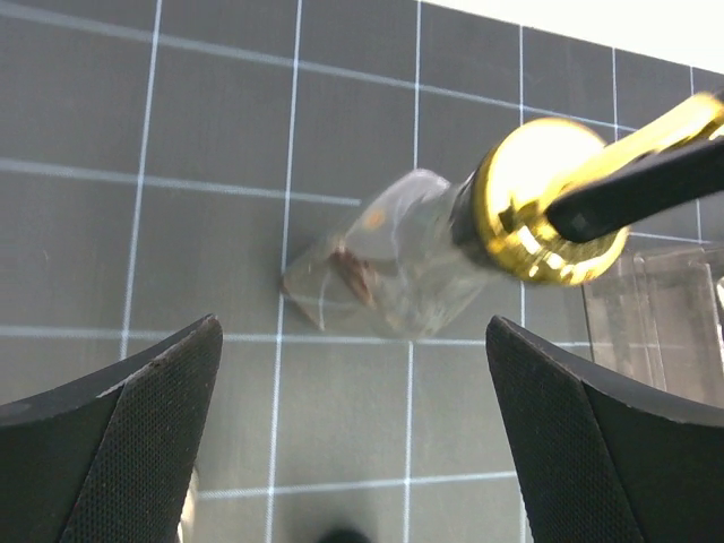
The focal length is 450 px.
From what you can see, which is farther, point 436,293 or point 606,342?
point 606,342

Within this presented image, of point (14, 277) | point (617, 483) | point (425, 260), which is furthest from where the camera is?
point (14, 277)

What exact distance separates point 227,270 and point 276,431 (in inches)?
4.77

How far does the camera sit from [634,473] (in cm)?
7.2

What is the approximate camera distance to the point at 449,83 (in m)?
0.390

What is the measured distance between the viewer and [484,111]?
397 mm

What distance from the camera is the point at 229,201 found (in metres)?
0.327

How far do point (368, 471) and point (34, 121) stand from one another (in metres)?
0.341

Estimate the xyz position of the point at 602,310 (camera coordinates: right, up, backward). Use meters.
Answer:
(0.222, -0.034, -0.409)

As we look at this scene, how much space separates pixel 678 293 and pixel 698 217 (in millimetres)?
87

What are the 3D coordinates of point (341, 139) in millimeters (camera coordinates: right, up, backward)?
(-18, 108, -356)

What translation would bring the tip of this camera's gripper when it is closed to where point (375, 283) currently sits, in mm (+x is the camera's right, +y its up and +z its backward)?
(7, 15, -1)

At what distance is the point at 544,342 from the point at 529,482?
0.037m

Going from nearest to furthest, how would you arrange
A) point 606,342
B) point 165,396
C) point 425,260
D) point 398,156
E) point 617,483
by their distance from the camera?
point 617,483
point 165,396
point 425,260
point 398,156
point 606,342

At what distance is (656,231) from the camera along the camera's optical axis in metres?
0.438

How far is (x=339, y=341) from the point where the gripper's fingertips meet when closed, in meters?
0.193

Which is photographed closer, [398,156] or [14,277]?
[14,277]

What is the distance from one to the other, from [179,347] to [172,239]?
8.66 inches

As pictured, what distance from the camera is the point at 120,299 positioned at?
0.300 metres

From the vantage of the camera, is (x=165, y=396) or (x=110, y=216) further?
(x=110, y=216)

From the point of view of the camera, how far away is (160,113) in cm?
32.0

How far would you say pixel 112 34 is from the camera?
31.7 cm

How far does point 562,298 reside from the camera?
1.309 ft

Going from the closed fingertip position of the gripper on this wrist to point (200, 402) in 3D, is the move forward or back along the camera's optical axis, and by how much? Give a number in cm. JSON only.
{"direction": "back", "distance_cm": 1.9}

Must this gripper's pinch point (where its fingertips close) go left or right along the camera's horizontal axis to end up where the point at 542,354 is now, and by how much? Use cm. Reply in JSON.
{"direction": "right", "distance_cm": 4.7}

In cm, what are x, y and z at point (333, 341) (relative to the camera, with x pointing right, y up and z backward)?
(-2.3, -5.1, -33.8)
